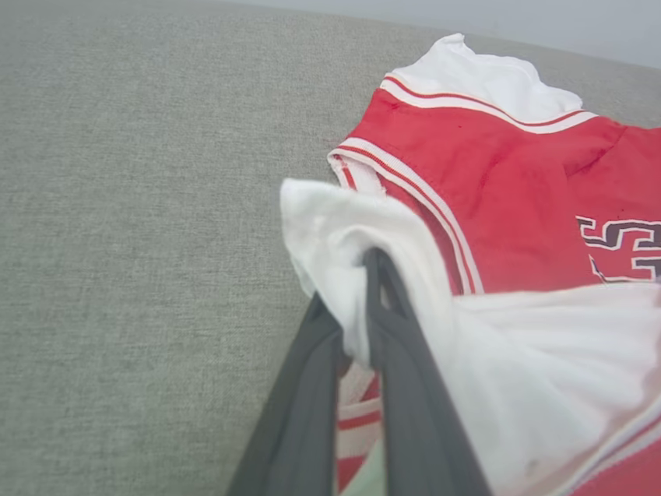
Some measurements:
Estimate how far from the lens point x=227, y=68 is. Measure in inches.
approx. 10.7 inches
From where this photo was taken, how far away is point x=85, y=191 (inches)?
approx. 7.9 inches
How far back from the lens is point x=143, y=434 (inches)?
approx. 5.9 inches
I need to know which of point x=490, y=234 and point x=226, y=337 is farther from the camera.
point x=490, y=234
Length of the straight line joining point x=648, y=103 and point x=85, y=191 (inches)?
approx. 17.8 inches
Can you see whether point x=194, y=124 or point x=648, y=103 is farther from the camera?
point x=648, y=103
